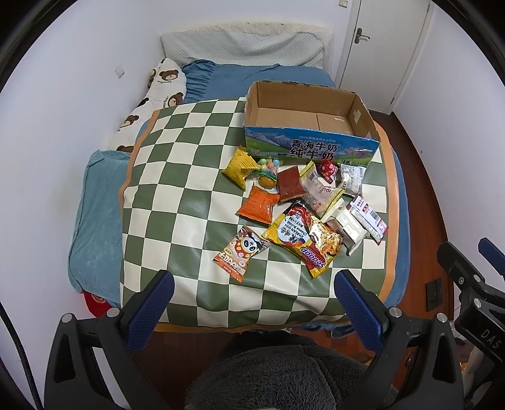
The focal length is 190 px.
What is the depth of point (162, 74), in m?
1.166
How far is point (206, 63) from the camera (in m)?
1.401
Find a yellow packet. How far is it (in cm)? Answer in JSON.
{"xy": [240, 164], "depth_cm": 46.4}
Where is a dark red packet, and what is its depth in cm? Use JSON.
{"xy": [290, 187], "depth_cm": 47.3}
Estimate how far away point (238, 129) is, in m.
0.561
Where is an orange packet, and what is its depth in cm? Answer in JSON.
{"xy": [260, 202], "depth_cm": 46.0}
